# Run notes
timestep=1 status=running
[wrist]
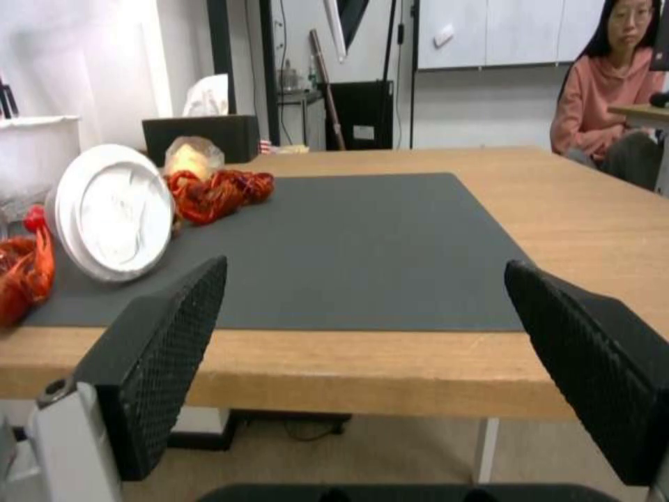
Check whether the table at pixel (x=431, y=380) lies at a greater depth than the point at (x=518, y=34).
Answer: No.
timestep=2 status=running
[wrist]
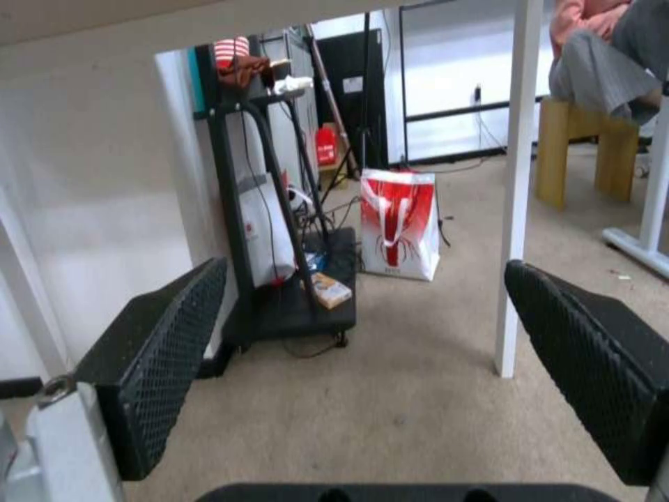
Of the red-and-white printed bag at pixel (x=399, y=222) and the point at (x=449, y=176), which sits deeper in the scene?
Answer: The point at (x=449, y=176).
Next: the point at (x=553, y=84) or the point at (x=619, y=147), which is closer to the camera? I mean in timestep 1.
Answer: The point at (x=619, y=147).
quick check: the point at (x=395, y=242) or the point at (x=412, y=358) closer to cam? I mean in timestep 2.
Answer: The point at (x=412, y=358).
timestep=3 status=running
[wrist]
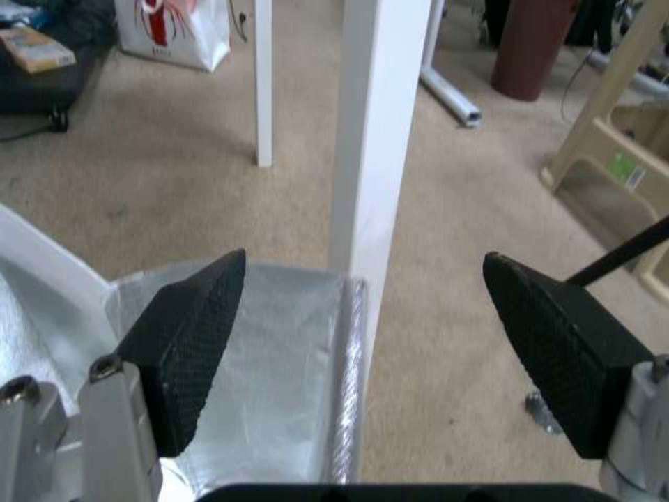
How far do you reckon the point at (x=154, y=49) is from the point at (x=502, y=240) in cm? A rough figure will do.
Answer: 106 centimetres.
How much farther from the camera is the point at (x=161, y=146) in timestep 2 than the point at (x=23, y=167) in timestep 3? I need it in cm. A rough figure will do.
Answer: 18 centimetres.
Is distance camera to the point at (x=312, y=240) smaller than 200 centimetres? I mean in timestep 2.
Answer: Yes.
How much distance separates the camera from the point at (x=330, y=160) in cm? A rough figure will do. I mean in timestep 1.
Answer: 71 centimetres.
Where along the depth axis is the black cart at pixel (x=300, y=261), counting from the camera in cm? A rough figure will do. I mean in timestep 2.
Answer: 103 centimetres.
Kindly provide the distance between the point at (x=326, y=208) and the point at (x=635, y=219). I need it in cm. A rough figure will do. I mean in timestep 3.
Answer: 73 centimetres.
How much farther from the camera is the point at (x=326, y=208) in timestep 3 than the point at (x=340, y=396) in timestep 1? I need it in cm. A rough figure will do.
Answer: 48 centimetres.
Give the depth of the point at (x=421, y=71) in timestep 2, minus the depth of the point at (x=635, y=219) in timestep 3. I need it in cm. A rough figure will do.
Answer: 189 centimetres.
